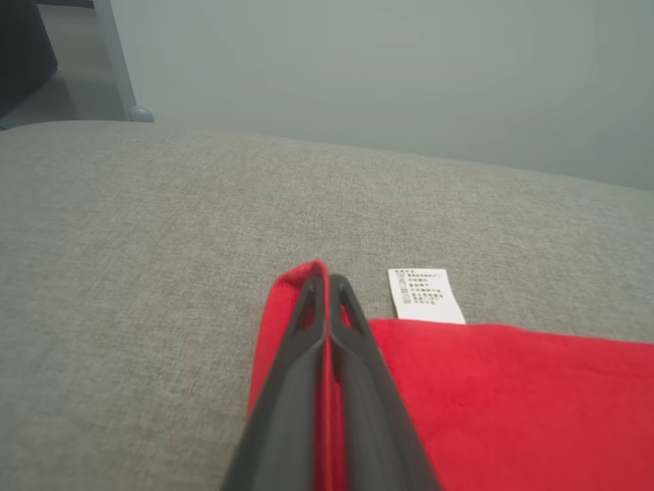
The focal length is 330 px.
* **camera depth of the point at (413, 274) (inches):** 5.8
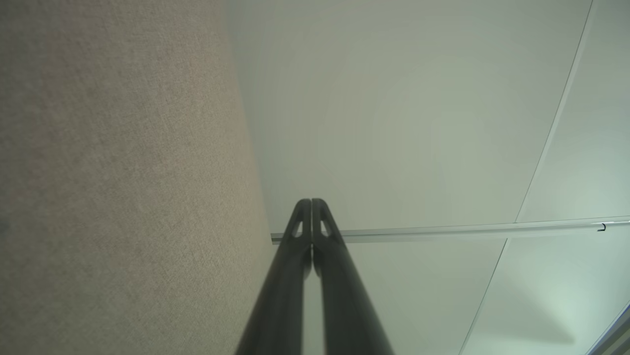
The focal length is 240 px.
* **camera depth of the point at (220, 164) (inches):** 11.8
